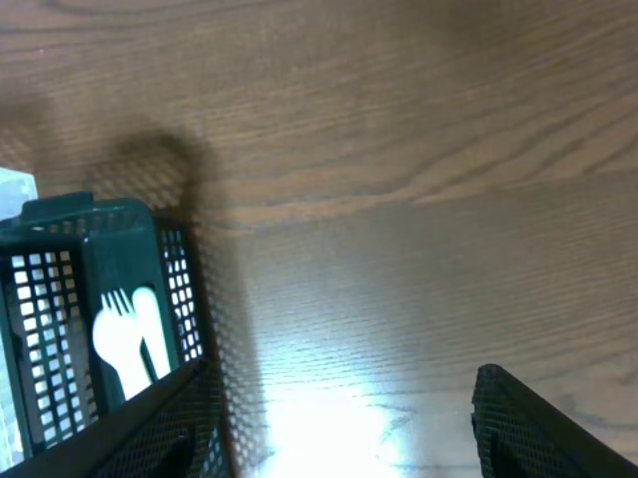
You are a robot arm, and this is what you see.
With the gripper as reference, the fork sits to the left.
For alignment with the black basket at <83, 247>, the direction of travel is left.
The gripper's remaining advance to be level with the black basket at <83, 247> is 0.274 metres.
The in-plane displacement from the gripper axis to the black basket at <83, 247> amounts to 0.236 metres left and 0.098 metres down.
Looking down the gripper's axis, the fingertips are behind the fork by 0.236 metres.
